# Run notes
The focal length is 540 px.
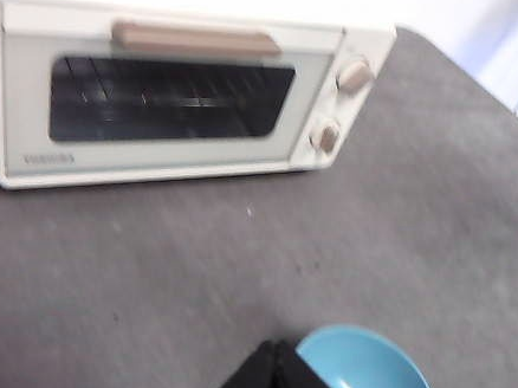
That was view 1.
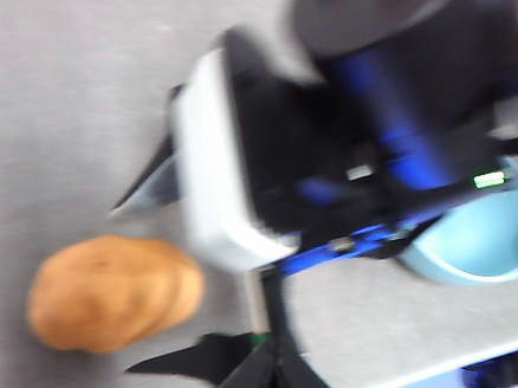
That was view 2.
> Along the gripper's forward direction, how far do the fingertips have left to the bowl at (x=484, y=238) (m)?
0.293 metres
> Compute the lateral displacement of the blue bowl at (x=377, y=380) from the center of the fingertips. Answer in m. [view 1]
0.089 metres right
